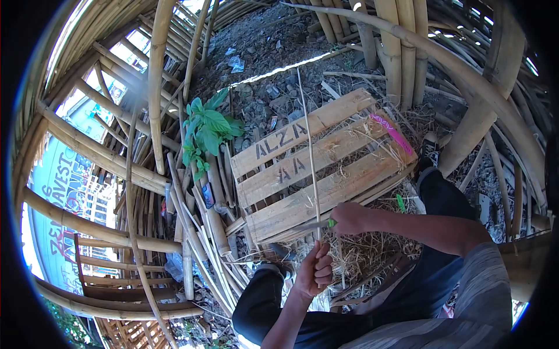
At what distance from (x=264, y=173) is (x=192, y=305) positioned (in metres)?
1.21

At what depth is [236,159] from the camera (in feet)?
2.23

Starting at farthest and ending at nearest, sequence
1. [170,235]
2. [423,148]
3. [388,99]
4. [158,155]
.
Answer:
[170,235], [158,155], [388,99], [423,148]

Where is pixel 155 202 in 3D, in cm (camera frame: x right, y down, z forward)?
(-123.5, 29.6, 134.4)

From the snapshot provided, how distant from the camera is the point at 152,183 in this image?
112.2cm

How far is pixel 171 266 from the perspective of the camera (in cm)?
111.3

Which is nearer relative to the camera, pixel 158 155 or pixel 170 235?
pixel 158 155

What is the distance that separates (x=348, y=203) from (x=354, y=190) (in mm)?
97

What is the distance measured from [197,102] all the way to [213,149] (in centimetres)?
35.7

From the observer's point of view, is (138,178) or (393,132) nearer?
(393,132)

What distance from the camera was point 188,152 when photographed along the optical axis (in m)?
1.11

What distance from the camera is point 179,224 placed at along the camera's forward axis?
3.413ft

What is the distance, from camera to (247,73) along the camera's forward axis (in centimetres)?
155.9

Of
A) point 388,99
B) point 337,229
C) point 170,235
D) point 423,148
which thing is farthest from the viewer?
point 170,235

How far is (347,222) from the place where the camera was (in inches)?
14.65

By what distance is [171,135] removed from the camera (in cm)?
159.2

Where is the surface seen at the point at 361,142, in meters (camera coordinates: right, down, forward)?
(0.235, -0.090, 0.521)

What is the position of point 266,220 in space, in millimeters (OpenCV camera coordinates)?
(-63, 156, 555)

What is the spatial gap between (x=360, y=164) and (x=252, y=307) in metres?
0.53

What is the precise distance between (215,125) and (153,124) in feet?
1.25

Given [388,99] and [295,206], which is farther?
[388,99]

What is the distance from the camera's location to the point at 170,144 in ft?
4.89

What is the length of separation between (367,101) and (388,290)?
681mm
